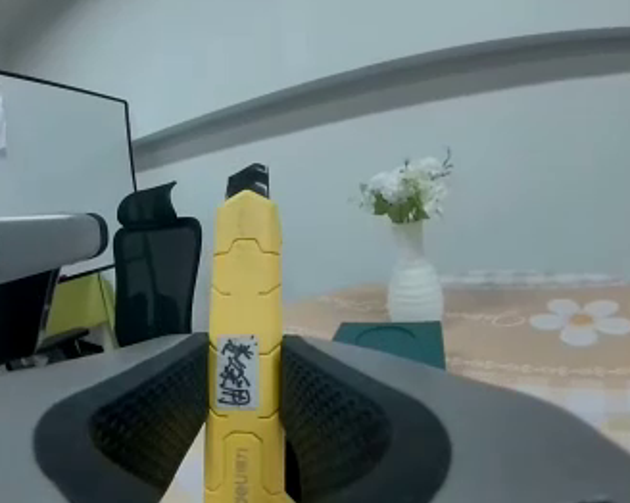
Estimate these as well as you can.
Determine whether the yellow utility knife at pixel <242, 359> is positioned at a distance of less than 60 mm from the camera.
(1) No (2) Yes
1
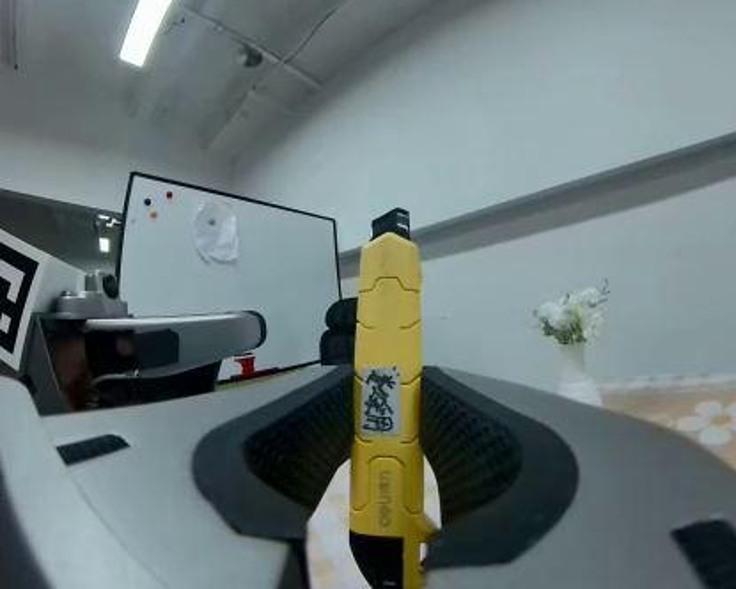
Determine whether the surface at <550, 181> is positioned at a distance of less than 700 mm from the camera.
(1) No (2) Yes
1
